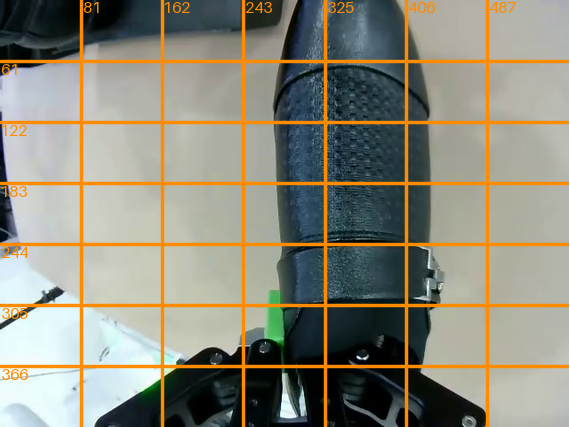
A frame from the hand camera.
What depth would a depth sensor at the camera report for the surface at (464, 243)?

22.2 cm

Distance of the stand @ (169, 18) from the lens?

17.7 cm

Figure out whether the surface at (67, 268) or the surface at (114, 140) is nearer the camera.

The surface at (114, 140)

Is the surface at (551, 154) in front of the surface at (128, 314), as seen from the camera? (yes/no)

Yes

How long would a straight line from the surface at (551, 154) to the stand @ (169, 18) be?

28.8 cm

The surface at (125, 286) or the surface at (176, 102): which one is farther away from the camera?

The surface at (125, 286)

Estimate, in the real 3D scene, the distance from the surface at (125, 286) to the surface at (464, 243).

39.0 cm

